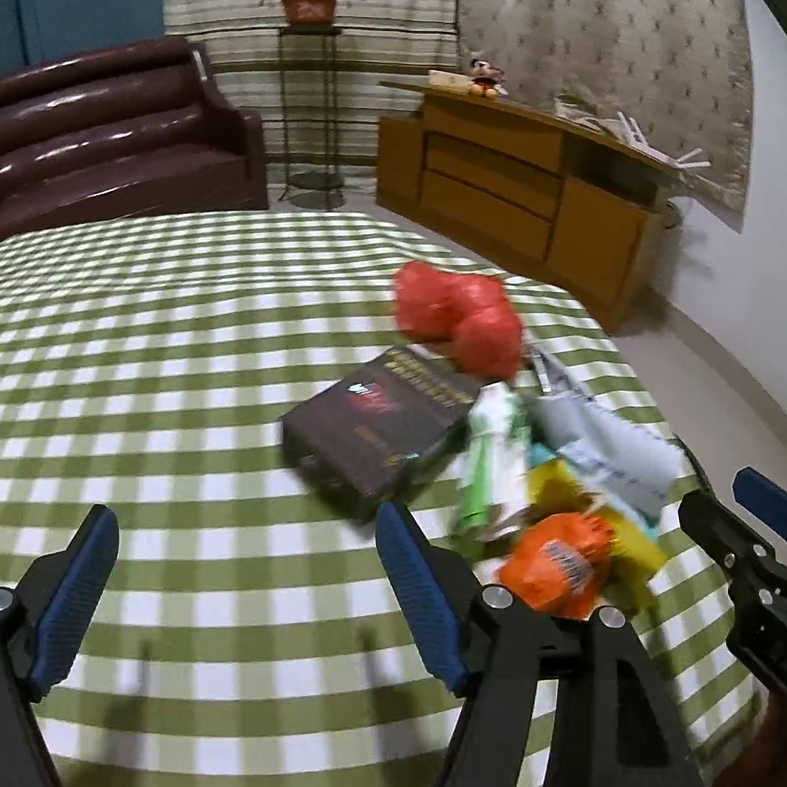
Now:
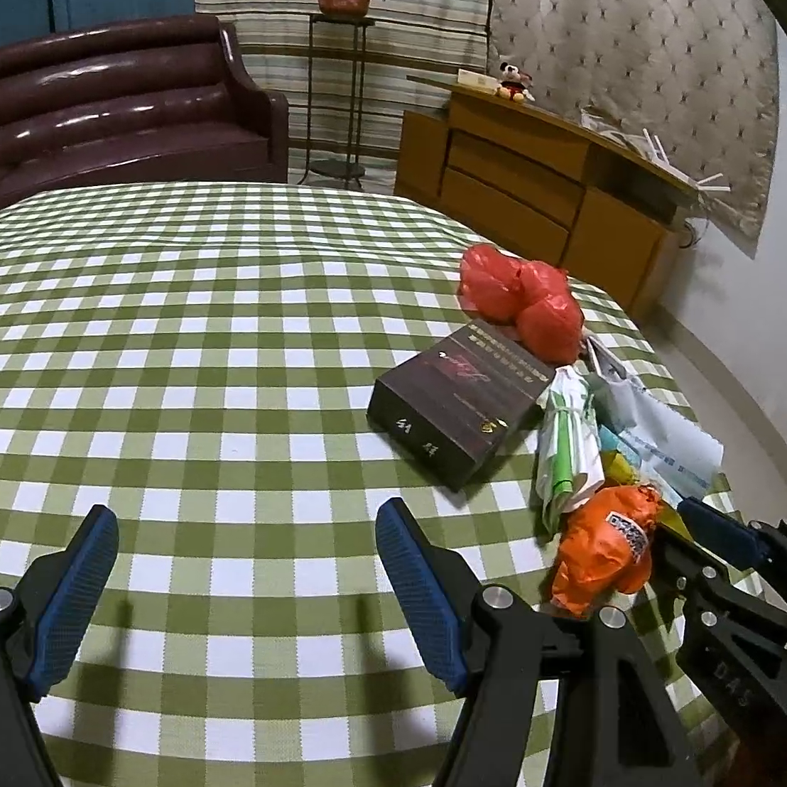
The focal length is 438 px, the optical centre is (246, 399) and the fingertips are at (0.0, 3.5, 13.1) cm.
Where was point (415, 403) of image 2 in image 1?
[319, 438]
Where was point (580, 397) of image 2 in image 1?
[504, 418]
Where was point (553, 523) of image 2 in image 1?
[474, 553]
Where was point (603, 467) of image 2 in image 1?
[529, 492]
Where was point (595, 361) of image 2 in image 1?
[542, 370]
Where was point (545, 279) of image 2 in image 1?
[476, 292]
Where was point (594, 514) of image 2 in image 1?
[531, 540]
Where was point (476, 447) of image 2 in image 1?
[377, 482]
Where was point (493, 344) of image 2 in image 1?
[414, 368]
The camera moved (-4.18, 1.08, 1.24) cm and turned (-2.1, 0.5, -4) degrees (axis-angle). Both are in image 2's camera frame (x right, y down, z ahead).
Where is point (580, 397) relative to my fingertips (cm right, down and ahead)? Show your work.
Match in image 1: (504, 418)
Lens distortion: too large to triangulate
Depth by eye ≈ 15.7 cm
Right of the camera ≈ 15.4 cm
Down from the camera ≈ -0.1 cm
Offset = (right, down, depth) − fingertips = (15.4, -0.1, 15.7) − (0.0, 3.5, 13.1) = (15.4, -3.6, 2.6) cm
Between the fingers? no
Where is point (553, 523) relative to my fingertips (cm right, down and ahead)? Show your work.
Match in image 1: (474, 553)
Lens distortion: too large to triangulate
Depth by eye ≈ 13.7 cm
Right of the camera ≈ 12.3 cm
Down from the camera ≈ 4.9 cm
Offset = (right, down, depth) − fingertips = (12.3, 4.9, 13.7) − (0.0, 3.5, 13.1) = (12.3, 1.4, 0.6) cm
Between the fingers? no
